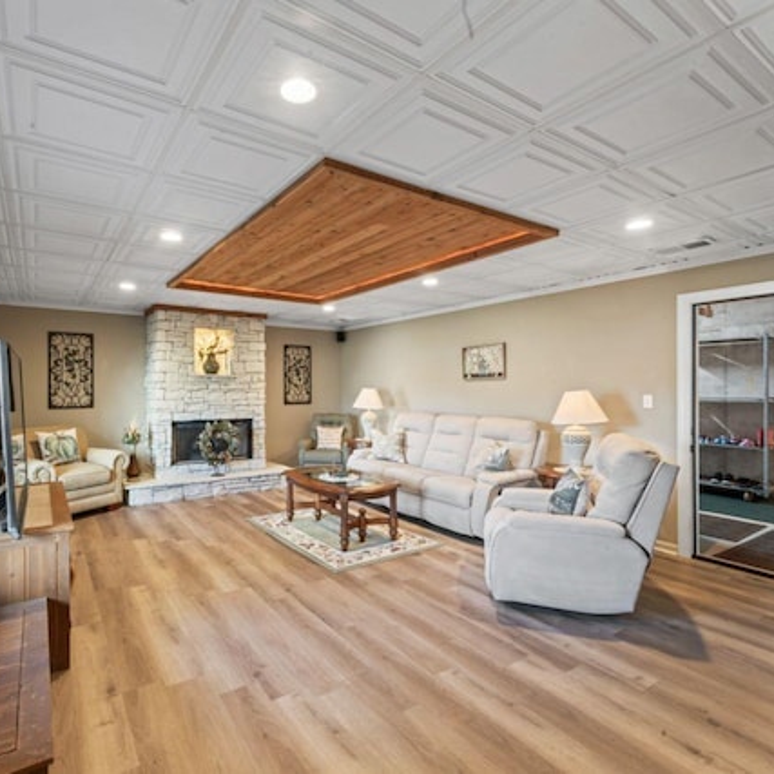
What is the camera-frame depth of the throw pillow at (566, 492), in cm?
305.5
